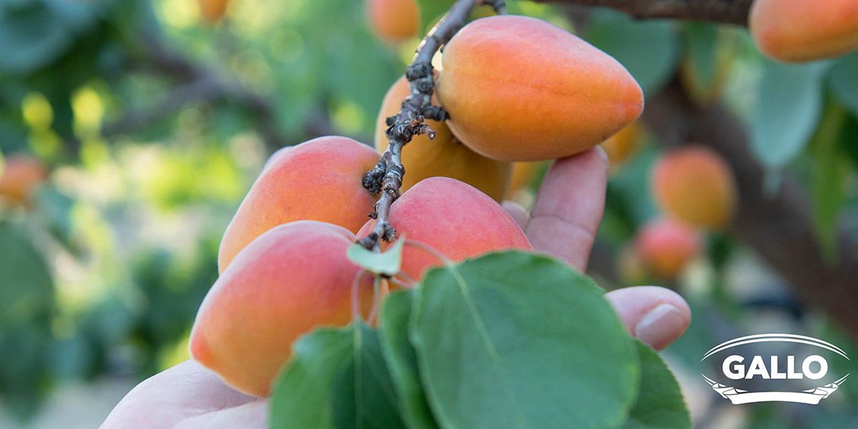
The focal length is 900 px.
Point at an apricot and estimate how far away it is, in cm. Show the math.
Location: (532, 89)
Edge pixels: (439, 74), (642, 108)
Span in pixels = √((642 − 439)² + (108 − 74)²) = 206 px
Actual span ≈ 6.3 cm
Distance = focal length × actual span ÷ span in pixels = 900 × 6.3 ÷ 206 = 27.5 cm
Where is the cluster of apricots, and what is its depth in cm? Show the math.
Location: (437, 176)
Edge pixels: (189, 344), (598, 50)
Span in pixels = √((598 − 189)² + (344 − 50)²) = 504 px
Actual span ≈ 14.8 cm
Distance = focal length × actual span ÷ span in pixels = 900 × 14.8 ÷ 504 = 26.4 cm
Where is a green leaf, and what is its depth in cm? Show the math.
Location: (786, 111)
Edge pixels: (768, 166), (801, 64)
Span in pixels = √((801 − 768)² + (166 − 64)²) = 107 px
Actual span ≈ 4.9 cm
Distance = focal length × actual span ÷ span in pixels = 900 × 4.9 ÷ 107 = 41.2 cm
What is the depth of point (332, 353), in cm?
20.6
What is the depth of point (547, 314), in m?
0.21
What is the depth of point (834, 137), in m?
0.45
